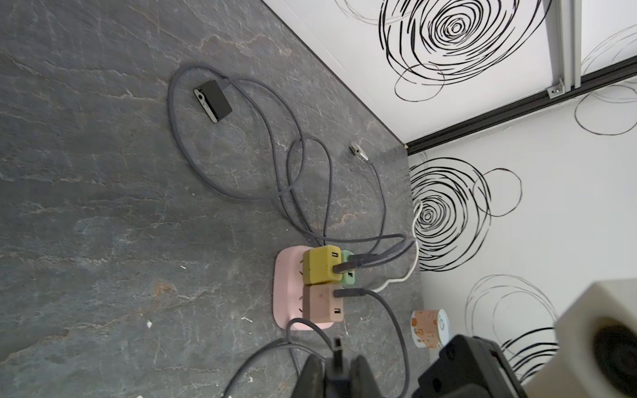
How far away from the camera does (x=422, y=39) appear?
59.8 cm

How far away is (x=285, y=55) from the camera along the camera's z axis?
20.07 inches

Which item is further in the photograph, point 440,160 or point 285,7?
point 440,160

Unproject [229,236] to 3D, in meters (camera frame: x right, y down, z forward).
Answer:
(-0.101, 0.041, 0.346)

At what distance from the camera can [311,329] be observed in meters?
0.384

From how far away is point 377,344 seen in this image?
20.83 inches

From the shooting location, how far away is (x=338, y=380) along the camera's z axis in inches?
3.21

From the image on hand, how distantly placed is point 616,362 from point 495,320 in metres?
0.711

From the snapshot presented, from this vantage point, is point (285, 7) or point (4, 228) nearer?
point (4, 228)

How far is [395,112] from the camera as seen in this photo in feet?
2.596

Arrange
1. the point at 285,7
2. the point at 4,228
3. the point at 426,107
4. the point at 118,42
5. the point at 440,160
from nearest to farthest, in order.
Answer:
the point at 4,228, the point at 118,42, the point at 285,7, the point at 426,107, the point at 440,160

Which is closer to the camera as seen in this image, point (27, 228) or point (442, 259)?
point (27, 228)

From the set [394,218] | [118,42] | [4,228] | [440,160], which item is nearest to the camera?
[4,228]

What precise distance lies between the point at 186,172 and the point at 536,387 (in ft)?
1.069

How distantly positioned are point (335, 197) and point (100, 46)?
0.360 metres

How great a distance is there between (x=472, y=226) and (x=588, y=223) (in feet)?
0.771

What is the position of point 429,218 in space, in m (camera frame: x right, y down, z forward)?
(0.326, 0.053, 0.841)

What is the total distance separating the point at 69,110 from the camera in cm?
25.8

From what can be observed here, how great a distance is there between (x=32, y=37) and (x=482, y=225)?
840 mm

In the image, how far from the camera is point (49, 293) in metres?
0.224

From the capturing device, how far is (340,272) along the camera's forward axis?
359 mm

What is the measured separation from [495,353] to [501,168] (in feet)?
2.416

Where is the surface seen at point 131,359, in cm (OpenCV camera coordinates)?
(-15.0, 12.2, 25.1)
